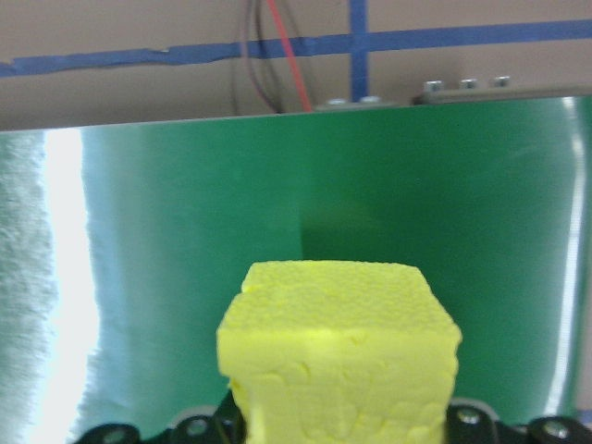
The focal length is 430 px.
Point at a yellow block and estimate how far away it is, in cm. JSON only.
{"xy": [338, 351], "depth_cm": 11.8}
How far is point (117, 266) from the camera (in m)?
0.19
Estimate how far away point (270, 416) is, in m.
0.12
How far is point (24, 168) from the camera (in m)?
0.18
